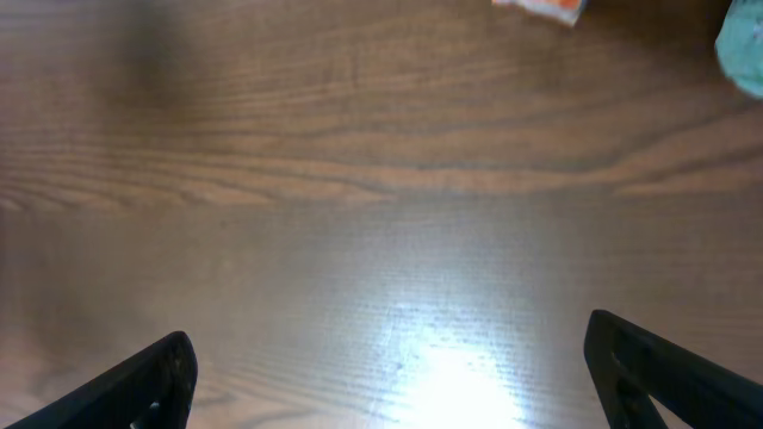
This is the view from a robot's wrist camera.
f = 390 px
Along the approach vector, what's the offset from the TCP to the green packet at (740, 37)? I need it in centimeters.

12.8

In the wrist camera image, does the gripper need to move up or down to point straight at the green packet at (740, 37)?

up

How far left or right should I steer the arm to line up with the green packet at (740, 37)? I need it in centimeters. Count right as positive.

+16.9

